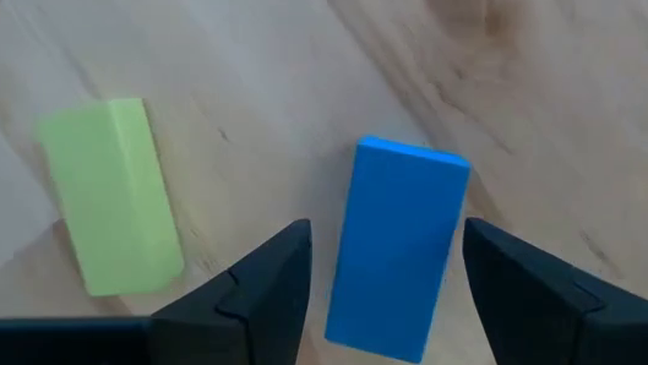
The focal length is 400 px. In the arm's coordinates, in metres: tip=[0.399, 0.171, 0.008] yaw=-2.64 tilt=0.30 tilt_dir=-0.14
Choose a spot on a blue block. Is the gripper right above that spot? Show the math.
Blue block: at (408, 186)
Going straight down, the gripper lands at: (391, 235)
Error right in the picture ≈ 0.004 m
Error up in the picture ≈ 0.014 m
Picture right, in the arm's axes = (cos(yaw), sin(yaw)) = (cos(-2.64), sin(-2.64)) = (-0.877, -0.481)
Picture up, in the arm's axes = (-sin(yaw), cos(yaw)) = (0.481, -0.877)
Move = error right * picture right + error up * picture up = 0.004 * (-0.877, -0.481) + 0.014 * (0.481, -0.877) = (0.003, -0.014) m
Target = tip + move = (0.399, 0.171) + (0.003, -0.014) = (0.402, 0.157) m
Distance to move = sqrt(0.003^2 + (-0.014)^2) = 0.014 m
Lined up (within 0.02 m)? 0.014 < 0.02, so yes
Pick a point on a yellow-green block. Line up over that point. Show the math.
Yellow-green block: at (97, 140)
Going straight down, the gripper lands at: (391, 235)
Error right in the picture ≈ -0.089 m
Error up in the picture ≈ 0.024 m
Picture right, in the arm's axes = (cos(yaw), sin(yaw)) = (cos(-2.64), sin(-2.64)) = (-0.877, -0.481)
Picture up, in the arm's axes = (-sin(yaw), cos(yaw)) = (0.481, -0.877)
Move = error right * picture right + error up * picture up = -0.089 * (-0.877, -0.481) + 0.024 * (0.481, -0.877) = (0.090, 0.022) m
Target = tip + move = (0.399, 0.171) + (0.090, 0.022) = (0.489, 0.193) m
Distance to move = sqrt(0.090^2 + 0.022^2) = 0.093 m
Lined up before the move (within 0.02 m)? 0.093 >= 0.02, so no
